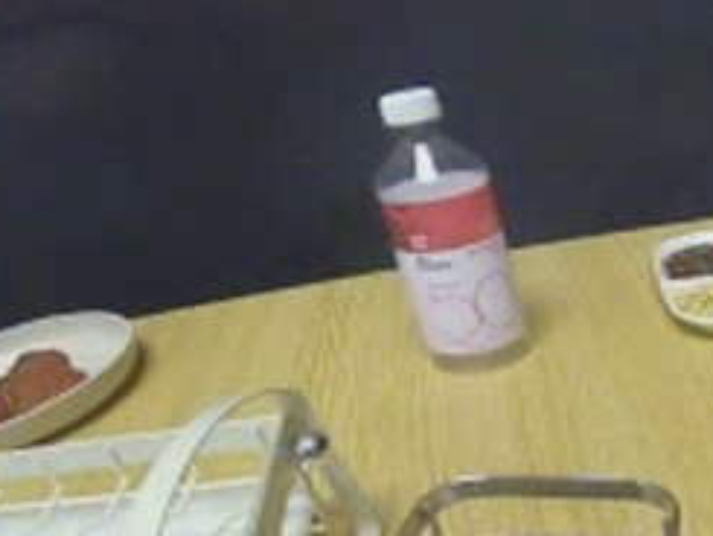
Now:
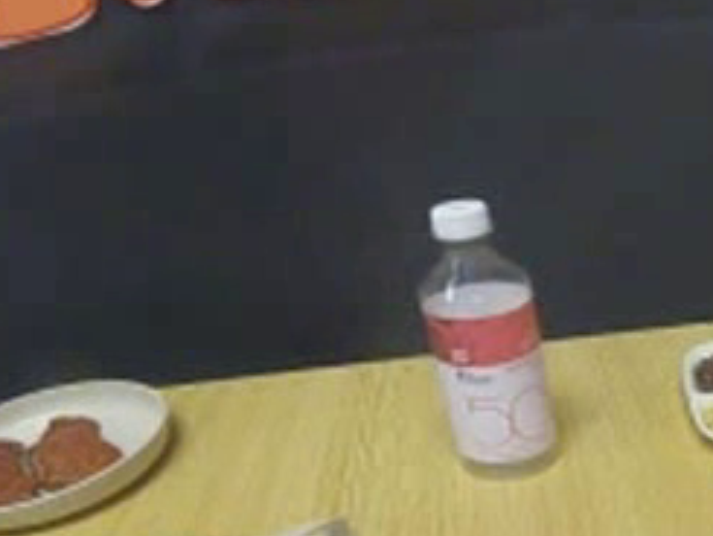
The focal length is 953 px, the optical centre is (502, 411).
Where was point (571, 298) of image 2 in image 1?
[535, 209]
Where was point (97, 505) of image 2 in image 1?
[64, 428]
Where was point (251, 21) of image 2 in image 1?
out of view
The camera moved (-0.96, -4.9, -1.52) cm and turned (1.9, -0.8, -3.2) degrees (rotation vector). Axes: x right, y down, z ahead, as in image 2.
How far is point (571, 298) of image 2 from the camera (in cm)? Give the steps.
Match in image 1: (535, 209)
Lens distortion: too large to triangulate
Depth ≈ 76.9 cm
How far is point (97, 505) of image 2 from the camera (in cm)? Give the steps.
Match in image 1: (64, 428)
Lens distortion: too large to triangulate
Depth ≈ 56.7 cm
